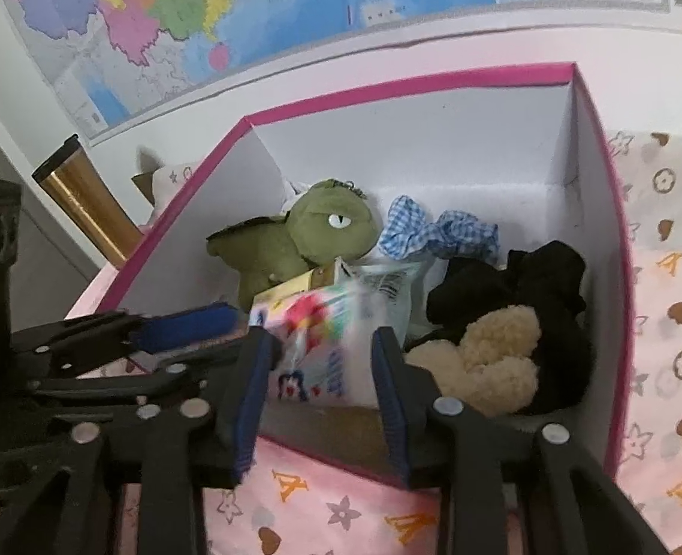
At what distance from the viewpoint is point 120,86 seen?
419 millimetres

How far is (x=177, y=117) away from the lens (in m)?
0.426

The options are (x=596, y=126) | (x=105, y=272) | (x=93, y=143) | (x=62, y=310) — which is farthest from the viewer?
(x=62, y=310)

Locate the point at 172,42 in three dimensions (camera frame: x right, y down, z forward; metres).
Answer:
(-0.186, -0.259, 0.319)

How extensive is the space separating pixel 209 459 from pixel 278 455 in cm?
17.1

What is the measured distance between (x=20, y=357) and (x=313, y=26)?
30.9cm

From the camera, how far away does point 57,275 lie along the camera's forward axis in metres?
1.149

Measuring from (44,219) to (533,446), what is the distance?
1.567m

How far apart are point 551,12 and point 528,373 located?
0.225 m

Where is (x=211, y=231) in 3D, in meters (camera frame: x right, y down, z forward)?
(-0.111, -0.039, 0.303)

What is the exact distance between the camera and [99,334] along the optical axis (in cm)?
15.5

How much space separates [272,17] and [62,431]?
328 mm

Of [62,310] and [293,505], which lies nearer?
[293,505]

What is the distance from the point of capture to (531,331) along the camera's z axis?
0.133 metres

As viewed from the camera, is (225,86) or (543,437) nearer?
(543,437)

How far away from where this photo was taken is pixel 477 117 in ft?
0.765

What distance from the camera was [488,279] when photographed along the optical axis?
0.174 metres

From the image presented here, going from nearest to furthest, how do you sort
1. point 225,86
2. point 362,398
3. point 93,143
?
point 362,398, point 225,86, point 93,143

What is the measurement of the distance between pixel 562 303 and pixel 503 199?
5.31 inches

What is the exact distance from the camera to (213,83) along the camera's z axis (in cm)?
35.2

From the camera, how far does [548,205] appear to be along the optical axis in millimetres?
244

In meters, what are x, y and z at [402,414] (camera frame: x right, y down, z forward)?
(0.014, 0.031, 0.078)

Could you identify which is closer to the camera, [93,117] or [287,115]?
[287,115]
